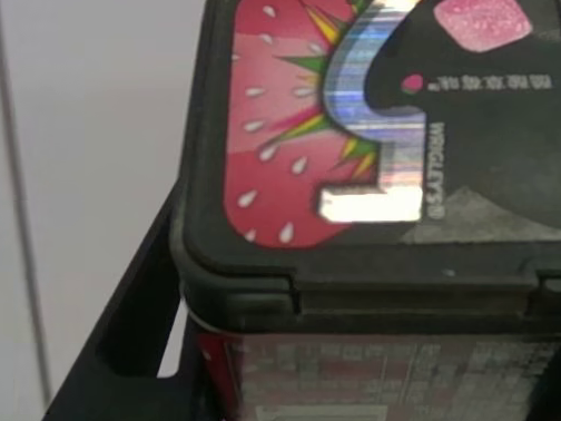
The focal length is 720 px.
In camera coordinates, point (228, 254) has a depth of 7.2cm.
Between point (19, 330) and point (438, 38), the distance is 23.2cm.
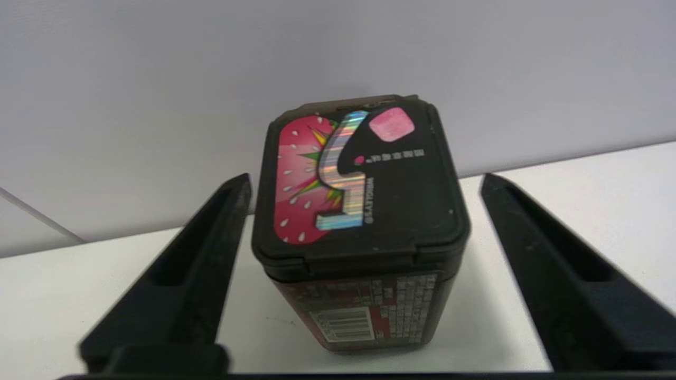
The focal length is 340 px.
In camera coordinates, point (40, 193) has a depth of 14.3cm.
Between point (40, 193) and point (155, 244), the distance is 5.1cm.
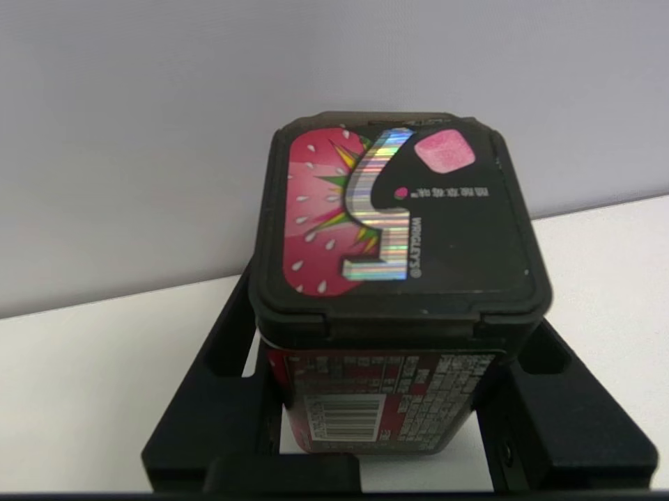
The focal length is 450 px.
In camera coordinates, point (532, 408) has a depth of 8.4cm.
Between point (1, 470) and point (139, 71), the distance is 13.5cm.
